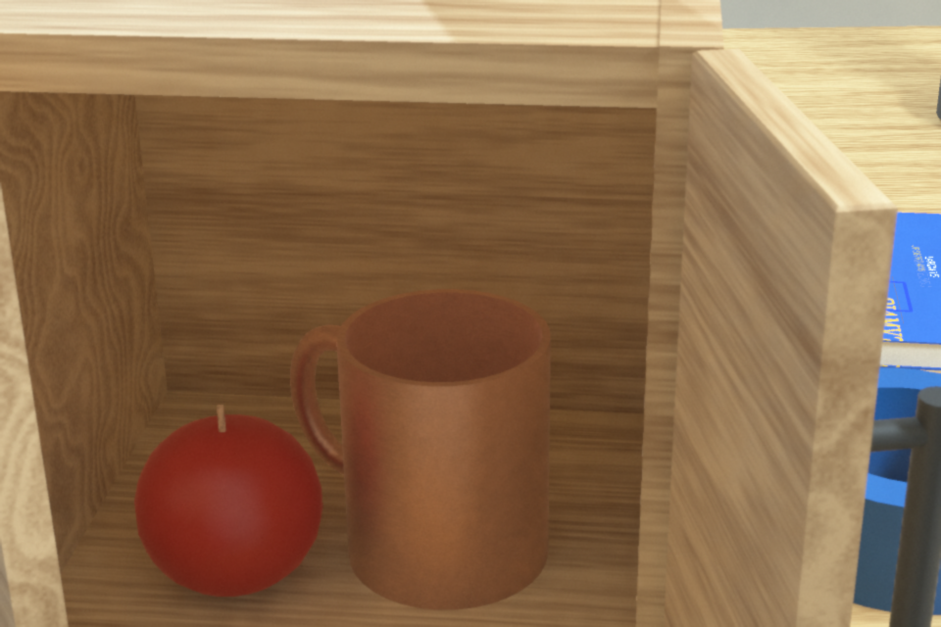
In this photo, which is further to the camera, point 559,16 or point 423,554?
point 423,554

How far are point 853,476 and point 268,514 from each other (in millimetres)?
253

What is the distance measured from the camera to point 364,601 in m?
0.597

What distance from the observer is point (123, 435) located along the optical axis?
68.3 cm

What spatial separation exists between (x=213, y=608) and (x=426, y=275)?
7.16 inches

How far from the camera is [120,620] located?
58.8 centimetres

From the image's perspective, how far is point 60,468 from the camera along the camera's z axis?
60.9cm

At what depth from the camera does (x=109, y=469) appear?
0.666 m

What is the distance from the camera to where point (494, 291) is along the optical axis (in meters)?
0.700

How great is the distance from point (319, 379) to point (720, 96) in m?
0.345

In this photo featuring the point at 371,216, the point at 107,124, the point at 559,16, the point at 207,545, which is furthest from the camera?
the point at 371,216

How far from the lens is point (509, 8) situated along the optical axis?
49.0cm

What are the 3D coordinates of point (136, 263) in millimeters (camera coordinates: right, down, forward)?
(-143, -22, 691)

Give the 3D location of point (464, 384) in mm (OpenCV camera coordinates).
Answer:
(-2, 24, 550)

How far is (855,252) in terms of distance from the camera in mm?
351

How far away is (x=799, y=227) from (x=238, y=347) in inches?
15.83

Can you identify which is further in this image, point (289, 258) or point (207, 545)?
point (289, 258)

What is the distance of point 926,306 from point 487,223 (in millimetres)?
263

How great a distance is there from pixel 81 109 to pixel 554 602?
0.260 metres

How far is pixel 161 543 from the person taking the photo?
1.879 feet

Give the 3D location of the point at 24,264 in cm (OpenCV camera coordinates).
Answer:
(-15.7, -1.7, 56.6)

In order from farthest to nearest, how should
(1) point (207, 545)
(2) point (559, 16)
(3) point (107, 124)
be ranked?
(3) point (107, 124)
(1) point (207, 545)
(2) point (559, 16)
